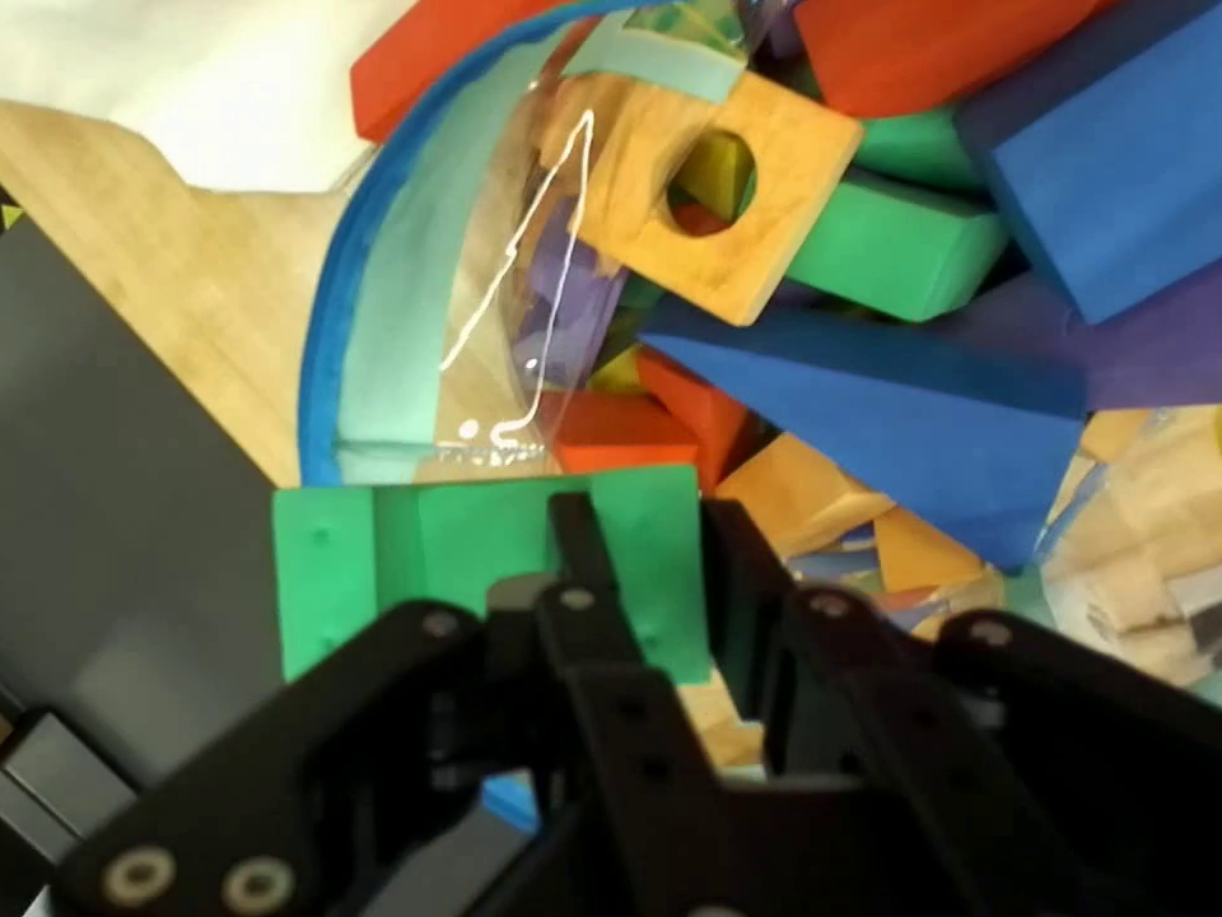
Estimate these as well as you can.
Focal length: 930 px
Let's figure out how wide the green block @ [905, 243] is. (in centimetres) Just about 4.2 centimetres.
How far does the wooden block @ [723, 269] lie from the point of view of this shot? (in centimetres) Close to 32.3 centimetres.
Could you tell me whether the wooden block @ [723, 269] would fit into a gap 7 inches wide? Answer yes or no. yes
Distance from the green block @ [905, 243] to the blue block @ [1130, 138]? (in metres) Close to 0.066 metres.
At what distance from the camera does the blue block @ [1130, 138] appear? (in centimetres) Roughly 27.3 centimetres.
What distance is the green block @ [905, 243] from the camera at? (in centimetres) It's roughly 31.3 centimetres from the lens.
